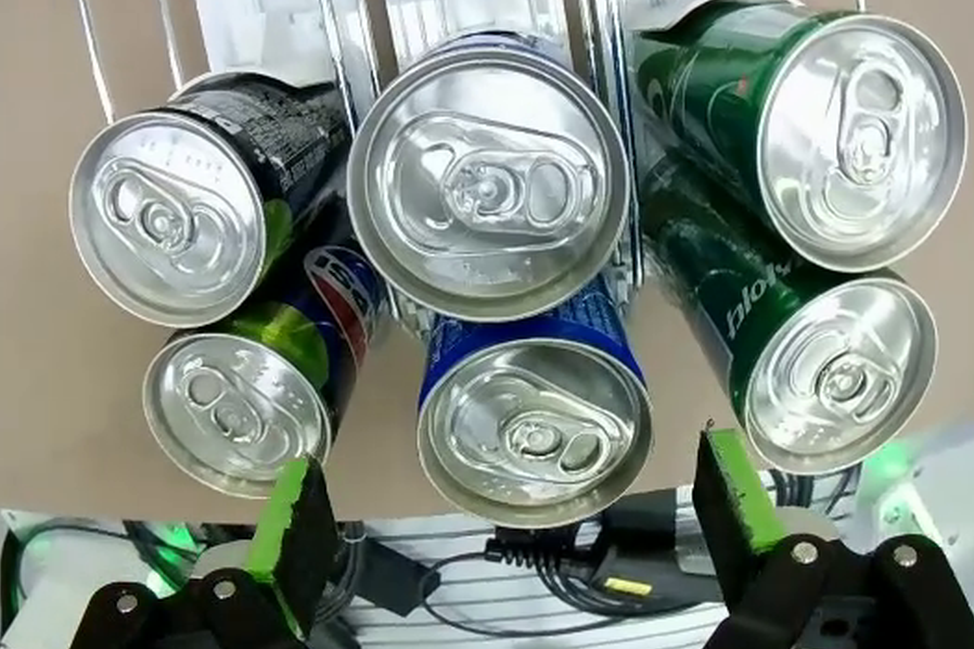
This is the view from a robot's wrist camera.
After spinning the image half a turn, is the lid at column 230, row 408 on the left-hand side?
No
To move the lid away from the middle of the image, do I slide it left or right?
Left
